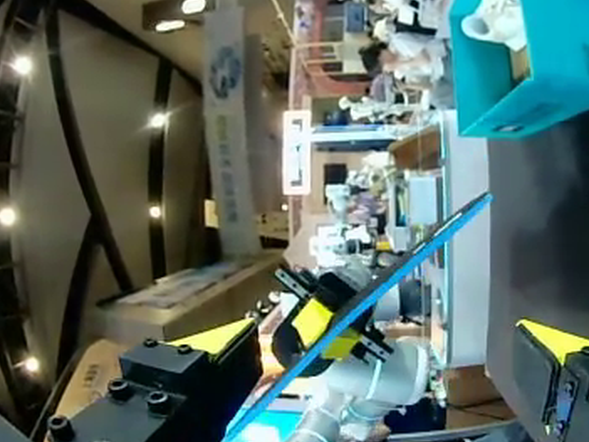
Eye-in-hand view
the point at <155, 194> depth estimate (cm):
649
the point at <131, 177> depth estimate (cm):
592
the point at <123, 229> depth estimate (cm):
575
the point at <262, 175> depth estimate (cm):
703
the point at <249, 121> depth estimate (cm):
673
the point at <359, 135> depth estimate (cm):
281
the point at <262, 175> distance from the point at <123, 229> (cm):
294
line length the point at <131, 177> to the point at <359, 135> (cm):
471
